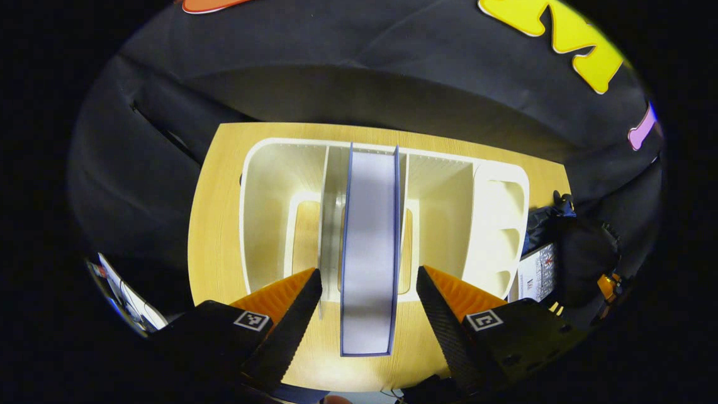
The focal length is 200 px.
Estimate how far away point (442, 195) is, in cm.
27.1
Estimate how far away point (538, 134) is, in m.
0.343
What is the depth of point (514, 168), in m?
0.208
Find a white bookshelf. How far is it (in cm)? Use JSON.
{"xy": [262, 166], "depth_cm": 18.6}
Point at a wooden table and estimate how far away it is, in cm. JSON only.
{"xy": [215, 210], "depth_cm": 30.0}
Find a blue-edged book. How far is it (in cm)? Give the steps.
Position in the image: (370, 248)
Opposite edges: (342, 249), (398, 252)
Size in pixels = √((398 - 342)² + (252 - 249)²) = 56 px
Real size ≈ 3.1 cm
Depth = focal length · real size / size in pixels = 200 · 3.1 / 56 = 11.1 cm
